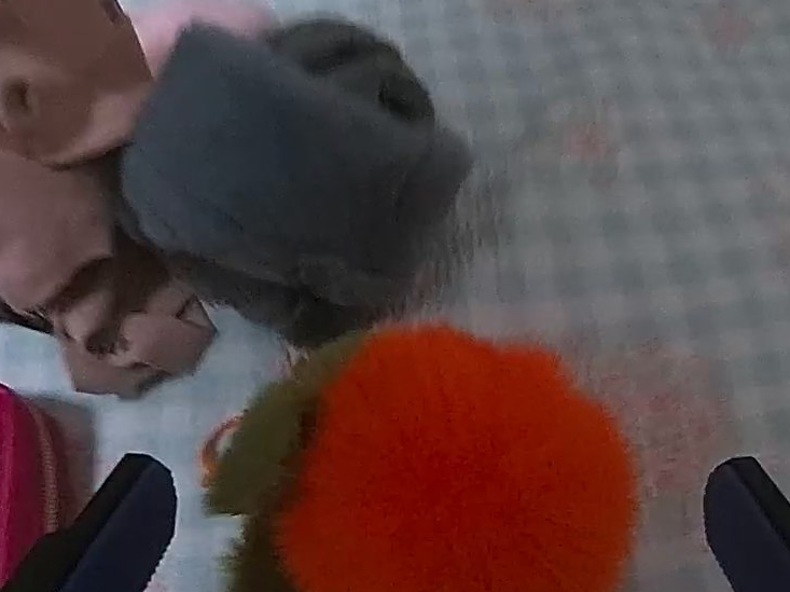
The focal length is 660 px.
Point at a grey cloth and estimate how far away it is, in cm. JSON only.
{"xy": [292, 173], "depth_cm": 13.5}
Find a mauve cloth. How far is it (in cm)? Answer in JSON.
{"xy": [41, 80], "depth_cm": 13.7}
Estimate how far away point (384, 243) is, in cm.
14.6
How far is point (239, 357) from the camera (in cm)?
17.4
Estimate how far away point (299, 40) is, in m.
0.148
